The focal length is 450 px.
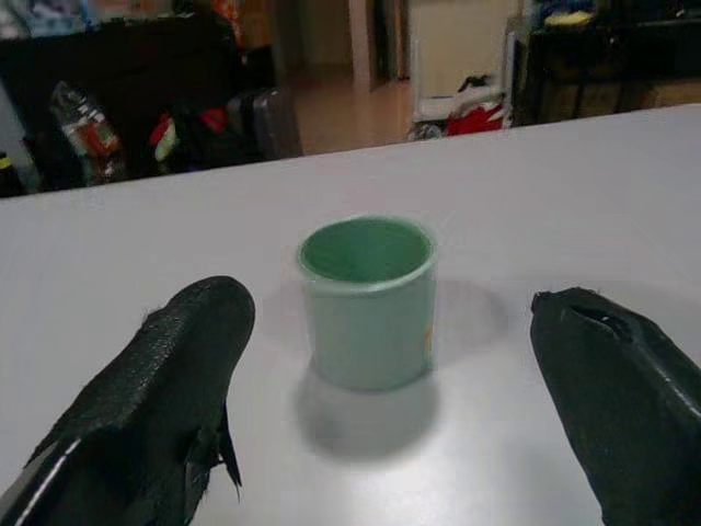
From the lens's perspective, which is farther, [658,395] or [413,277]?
[413,277]

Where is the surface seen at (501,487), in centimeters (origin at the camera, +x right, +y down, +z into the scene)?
(6.4, 9.8, 19.4)

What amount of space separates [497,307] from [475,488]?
0.133 meters

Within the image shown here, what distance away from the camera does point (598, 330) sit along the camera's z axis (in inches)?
3.09

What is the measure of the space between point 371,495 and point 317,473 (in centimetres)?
2.8

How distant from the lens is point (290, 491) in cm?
20.2

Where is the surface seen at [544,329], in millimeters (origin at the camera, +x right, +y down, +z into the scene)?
(42, 15, 97)

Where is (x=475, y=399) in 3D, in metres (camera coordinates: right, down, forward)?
(0.065, 0.073, 0.237)

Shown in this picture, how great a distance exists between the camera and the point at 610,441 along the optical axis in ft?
0.246

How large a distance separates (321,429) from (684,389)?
19.2 centimetres

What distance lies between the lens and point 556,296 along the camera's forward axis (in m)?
0.093

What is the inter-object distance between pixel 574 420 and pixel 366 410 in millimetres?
163

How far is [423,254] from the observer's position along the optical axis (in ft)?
0.807

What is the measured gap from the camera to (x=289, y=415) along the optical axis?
240mm

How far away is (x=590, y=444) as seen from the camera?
8.0cm

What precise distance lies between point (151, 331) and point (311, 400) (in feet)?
0.611

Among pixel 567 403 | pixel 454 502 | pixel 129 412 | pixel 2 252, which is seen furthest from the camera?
pixel 2 252

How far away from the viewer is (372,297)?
8.52 inches

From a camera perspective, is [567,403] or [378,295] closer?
[567,403]

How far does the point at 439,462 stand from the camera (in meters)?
0.208

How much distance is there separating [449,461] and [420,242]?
0.113 m

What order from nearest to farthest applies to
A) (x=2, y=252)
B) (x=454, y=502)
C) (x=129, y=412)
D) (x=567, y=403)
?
(x=129, y=412), (x=567, y=403), (x=454, y=502), (x=2, y=252)
